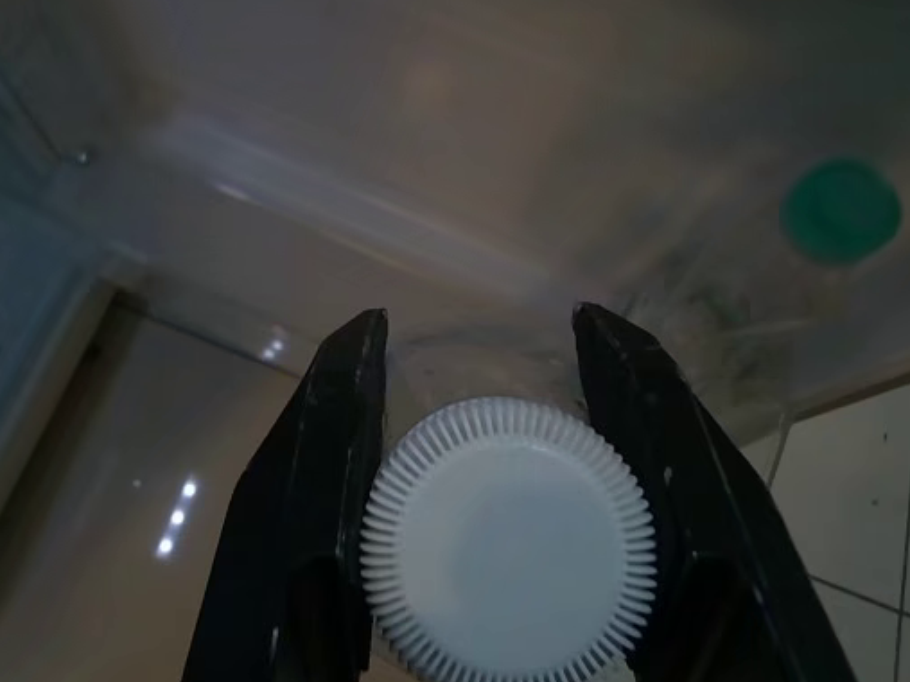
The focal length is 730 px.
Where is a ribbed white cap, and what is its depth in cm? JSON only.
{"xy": [507, 542], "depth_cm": 7.0}
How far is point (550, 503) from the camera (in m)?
0.071
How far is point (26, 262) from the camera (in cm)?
50.9
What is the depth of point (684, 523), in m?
0.070
